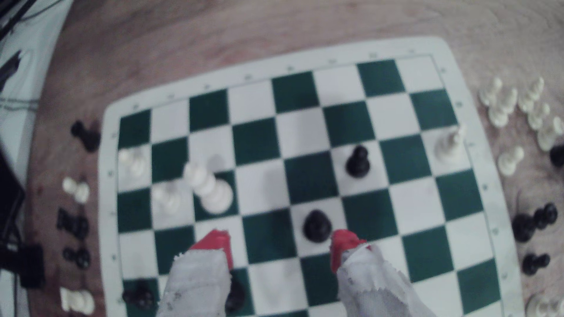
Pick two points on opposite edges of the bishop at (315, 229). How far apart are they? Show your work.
Actual size: about 2.2 cm
Opposite edges: (310, 241), (324, 212)
Size in pixels = sqrt((324 - 310)^2 + (241 - 212)^2) = 32 px
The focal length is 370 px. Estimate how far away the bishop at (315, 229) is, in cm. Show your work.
Distance from the camera = focal length * actual size / size in pixels = 370 * 2.2 / 32 = 25.4 cm
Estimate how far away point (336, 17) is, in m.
0.330
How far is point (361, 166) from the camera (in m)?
0.256
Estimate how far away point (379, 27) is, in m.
0.322
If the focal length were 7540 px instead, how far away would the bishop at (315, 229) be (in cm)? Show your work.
Distance from the camera = focal length * actual size / size in pixels = 7540 * 2.2 / 32 = 518.4 cm
